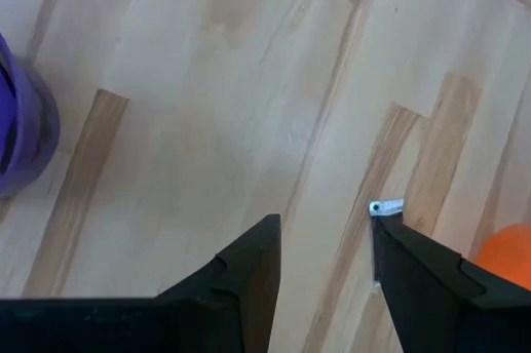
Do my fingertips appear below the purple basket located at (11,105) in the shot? yes
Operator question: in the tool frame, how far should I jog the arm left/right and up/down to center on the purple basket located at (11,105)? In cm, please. left by 15.4 centimetres, then up by 3.0 centimetres
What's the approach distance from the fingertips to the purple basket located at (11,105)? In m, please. ~0.069 metres
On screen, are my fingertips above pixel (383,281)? yes
